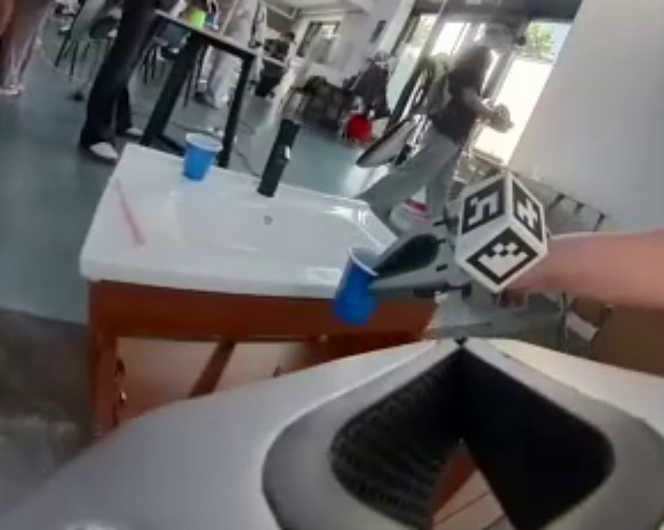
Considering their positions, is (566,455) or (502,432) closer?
(566,455)

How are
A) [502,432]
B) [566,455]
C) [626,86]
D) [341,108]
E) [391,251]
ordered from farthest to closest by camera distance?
[341,108] → [626,86] → [391,251] → [502,432] → [566,455]

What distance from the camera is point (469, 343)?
0.100 meters

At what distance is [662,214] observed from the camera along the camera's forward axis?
1.547 meters

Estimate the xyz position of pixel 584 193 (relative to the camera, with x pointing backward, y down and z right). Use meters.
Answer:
(-2.024, -0.448, 1.802)

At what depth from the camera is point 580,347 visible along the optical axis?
1913 mm

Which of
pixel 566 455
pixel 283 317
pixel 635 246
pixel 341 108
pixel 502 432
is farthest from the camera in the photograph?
pixel 341 108

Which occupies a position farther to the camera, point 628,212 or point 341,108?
point 341,108

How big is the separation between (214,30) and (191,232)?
55.59 inches

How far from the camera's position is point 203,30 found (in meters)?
1.466

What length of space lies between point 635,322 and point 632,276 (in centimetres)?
217.5

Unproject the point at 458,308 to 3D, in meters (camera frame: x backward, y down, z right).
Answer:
(-1.711, 0.241, 0.618)

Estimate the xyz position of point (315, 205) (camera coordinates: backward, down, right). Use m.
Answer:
(-0.851, -0.141, -0.041)

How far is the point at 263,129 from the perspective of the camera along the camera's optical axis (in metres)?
3.657

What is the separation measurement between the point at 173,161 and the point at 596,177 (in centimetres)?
254.4

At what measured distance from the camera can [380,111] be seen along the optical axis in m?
4.585

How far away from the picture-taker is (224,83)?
11.761 ft

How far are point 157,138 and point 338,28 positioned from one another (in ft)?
15.474

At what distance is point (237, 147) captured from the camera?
2776mm

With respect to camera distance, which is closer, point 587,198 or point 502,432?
point 502,432

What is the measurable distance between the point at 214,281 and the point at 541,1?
412.8 cm

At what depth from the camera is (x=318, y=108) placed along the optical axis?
16.882 ft

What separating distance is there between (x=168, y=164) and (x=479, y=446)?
763 millimetres
